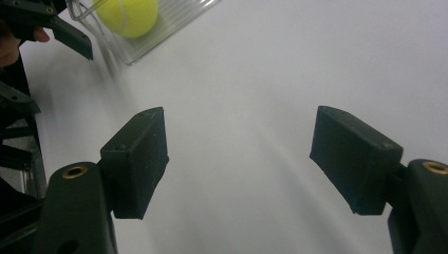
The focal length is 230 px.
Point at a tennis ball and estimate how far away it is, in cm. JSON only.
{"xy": [128, 16], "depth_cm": 24.0}
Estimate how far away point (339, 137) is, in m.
0.085
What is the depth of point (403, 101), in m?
0.161
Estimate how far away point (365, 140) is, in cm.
7.3
